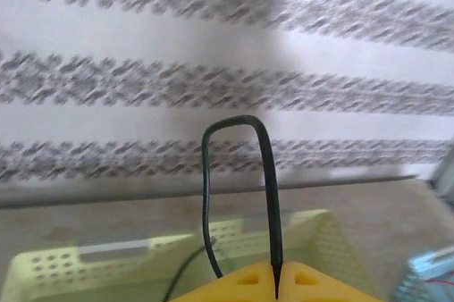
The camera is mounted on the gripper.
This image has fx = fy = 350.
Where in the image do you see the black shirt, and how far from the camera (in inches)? not in frame
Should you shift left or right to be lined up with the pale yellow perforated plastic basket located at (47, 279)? left
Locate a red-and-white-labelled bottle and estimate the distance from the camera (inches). not in view
